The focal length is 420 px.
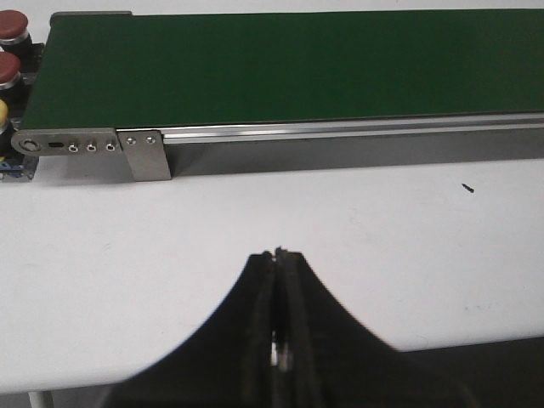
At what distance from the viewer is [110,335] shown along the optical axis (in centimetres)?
31.3

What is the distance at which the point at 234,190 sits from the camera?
391mm

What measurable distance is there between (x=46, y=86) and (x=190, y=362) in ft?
1.187

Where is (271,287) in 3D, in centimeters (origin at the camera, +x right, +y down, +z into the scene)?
(0.0, 2.5, 10.1)

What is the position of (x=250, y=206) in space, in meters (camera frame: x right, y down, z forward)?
(-0.021, 0.020, 0.382)

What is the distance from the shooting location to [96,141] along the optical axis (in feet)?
1.108

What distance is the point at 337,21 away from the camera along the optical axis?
42.6 cm

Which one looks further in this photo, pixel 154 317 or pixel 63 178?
pixel 63 178

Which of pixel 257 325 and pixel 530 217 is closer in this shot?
pixel 257 325

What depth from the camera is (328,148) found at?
42.5 cm

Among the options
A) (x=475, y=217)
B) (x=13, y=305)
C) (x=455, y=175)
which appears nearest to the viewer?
(x=13, y=305)

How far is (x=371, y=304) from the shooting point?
336mm

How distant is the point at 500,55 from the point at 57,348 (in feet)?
1.509

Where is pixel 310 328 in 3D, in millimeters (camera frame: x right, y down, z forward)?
(7, 27, 79)

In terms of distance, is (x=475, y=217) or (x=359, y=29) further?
(x=359, y=29)

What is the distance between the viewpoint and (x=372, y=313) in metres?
0.332

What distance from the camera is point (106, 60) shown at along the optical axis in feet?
1.245

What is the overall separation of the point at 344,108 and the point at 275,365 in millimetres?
287

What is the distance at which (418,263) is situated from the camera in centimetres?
35.7

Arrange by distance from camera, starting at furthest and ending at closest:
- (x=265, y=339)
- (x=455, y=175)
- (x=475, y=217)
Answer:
1. (x=455, y=175)
2. (x=475, y=217)
3. (x=265, y=339)

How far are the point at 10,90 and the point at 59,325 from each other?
210 millimetres

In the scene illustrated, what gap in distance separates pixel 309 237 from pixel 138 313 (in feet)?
0.499
